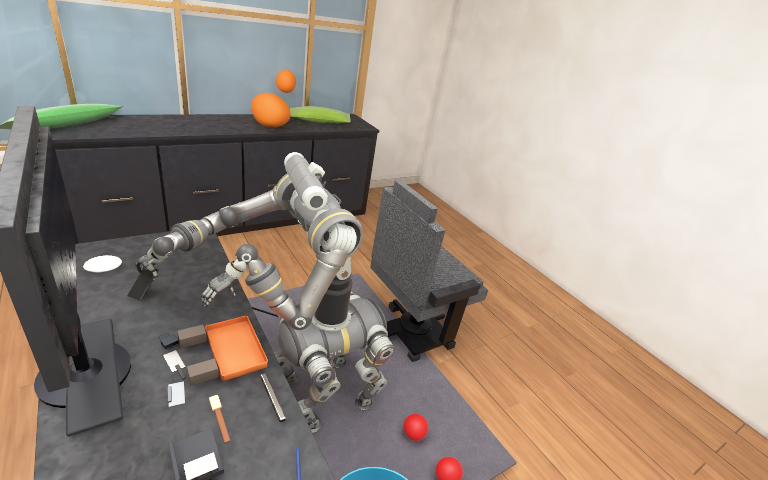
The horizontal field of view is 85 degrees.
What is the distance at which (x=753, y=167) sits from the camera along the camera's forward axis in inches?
94.39

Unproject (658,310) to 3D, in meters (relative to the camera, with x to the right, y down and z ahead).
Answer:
(1.952, 0.501, 2.963)

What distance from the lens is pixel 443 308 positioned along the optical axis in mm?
2379

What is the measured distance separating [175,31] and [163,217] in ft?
4.428

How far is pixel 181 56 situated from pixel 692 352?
4.135 m

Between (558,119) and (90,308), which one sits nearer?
(90,308)

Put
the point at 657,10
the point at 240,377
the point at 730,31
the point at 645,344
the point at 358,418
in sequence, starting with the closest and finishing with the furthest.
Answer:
the point at 240,377
the point at 358,418
the point at 730,31
the point at 657,10
the point at 645,344

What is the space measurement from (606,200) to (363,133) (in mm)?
2035

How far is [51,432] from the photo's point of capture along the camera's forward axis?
3.910 ft

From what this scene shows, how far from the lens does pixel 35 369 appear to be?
2.163m

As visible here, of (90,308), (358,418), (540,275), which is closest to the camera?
(90,308)

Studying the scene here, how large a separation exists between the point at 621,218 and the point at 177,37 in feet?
11.366

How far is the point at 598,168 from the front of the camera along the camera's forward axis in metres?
3.165

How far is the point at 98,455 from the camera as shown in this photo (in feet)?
3.804

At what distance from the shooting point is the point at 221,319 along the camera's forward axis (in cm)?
166.4

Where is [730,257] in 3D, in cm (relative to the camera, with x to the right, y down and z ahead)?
(212.7, 10.7, 255.8)

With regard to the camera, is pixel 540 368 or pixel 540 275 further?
pixel 540 275

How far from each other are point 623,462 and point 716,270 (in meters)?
1.346

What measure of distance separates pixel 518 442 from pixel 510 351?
68.9cm

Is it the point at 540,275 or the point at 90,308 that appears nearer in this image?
the point at 90,308

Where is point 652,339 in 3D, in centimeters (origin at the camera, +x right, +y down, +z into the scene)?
(195.3, 72.4, 303.1)

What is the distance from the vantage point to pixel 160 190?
9.800ft

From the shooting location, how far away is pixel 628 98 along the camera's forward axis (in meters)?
2.905
